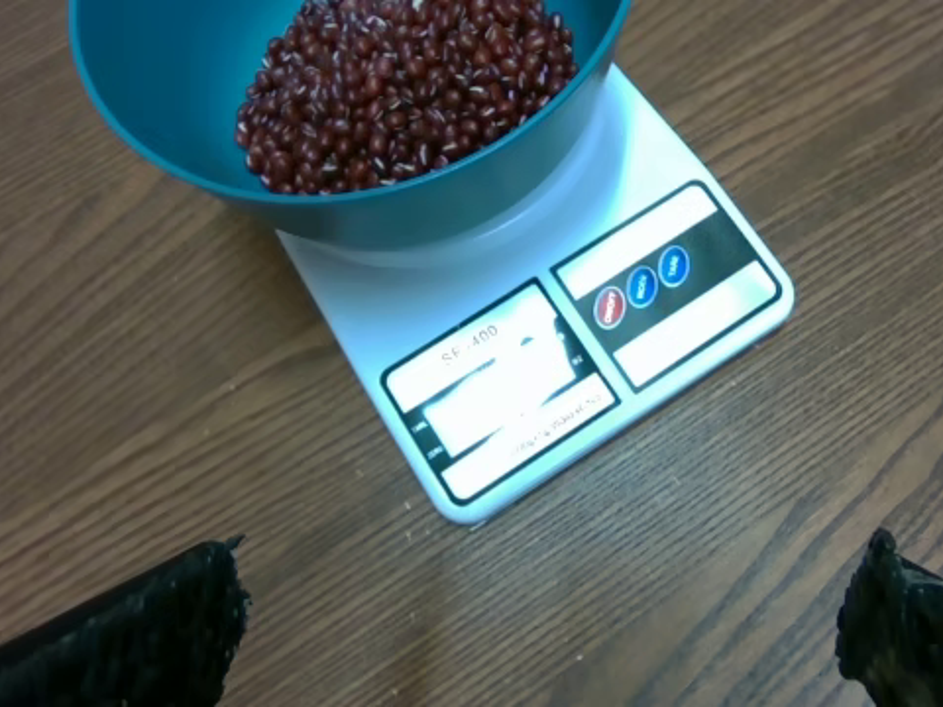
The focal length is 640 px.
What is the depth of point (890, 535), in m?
0.22
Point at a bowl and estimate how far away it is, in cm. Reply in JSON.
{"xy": [166, 52], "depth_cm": 21.1}
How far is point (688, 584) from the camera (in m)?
0.22
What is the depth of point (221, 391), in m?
0.25
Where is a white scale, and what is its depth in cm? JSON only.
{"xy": [527, 330], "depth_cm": 23.1}
